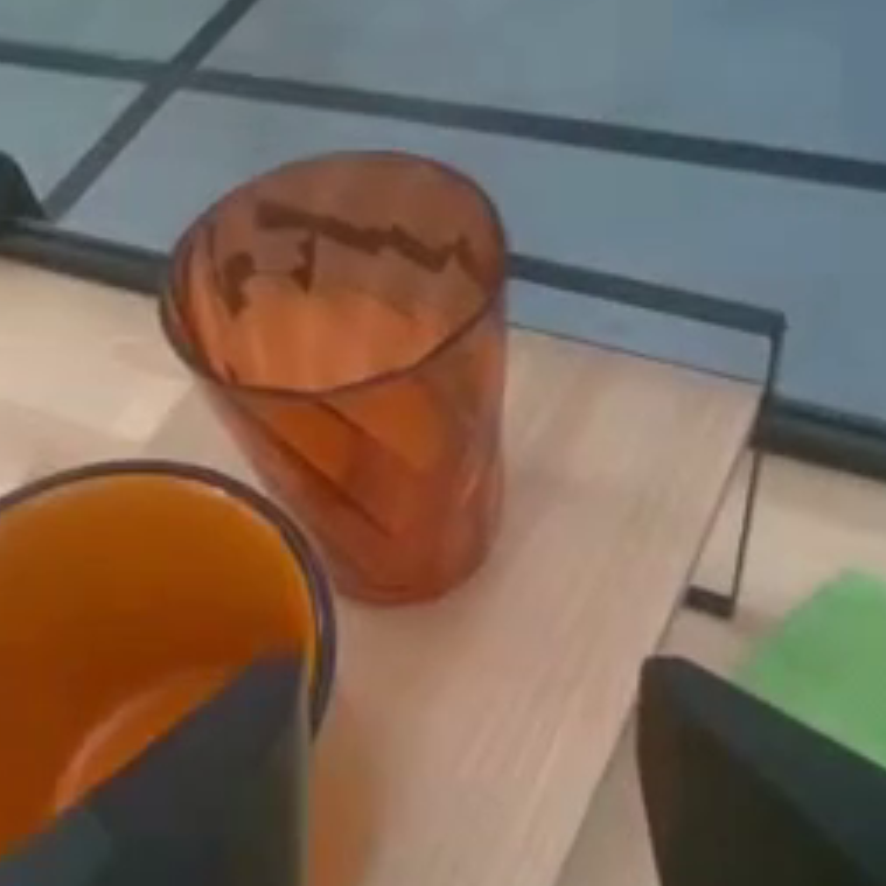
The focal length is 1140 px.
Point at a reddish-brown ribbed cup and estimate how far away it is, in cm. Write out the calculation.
Pixel: (337, 355)
Opposite edges: (334, 155), (334, 576)
Apparent size = 576 - 155 = 421 px
Actual size ≈ 12.1 cm
Distance = focal length · actual size / apparent size = 1140 · 12.1 / 421 = 32.8 cm
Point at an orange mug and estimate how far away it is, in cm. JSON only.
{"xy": [78, 670], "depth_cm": 31.5}
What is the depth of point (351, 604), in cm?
36.2
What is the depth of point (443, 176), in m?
0.30
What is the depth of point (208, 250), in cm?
30.5
